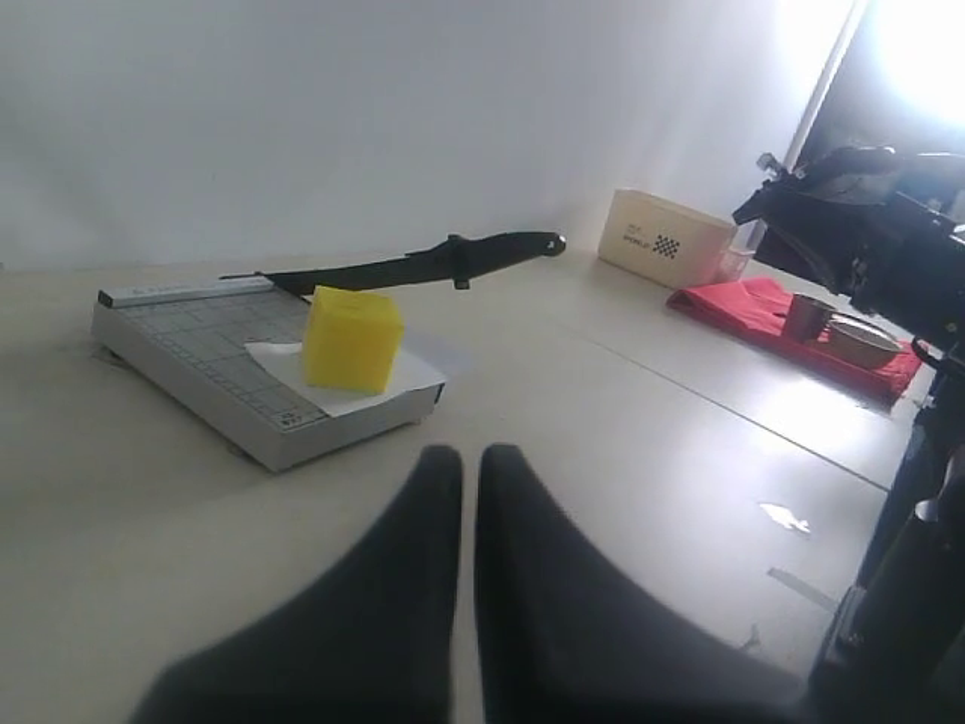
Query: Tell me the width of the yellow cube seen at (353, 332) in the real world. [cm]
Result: 7.2 cm
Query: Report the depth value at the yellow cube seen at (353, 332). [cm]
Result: 54.5 cm
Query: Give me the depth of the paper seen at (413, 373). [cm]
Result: 62.1 cm
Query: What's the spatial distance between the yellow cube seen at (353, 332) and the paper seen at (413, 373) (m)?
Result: 0.093 m
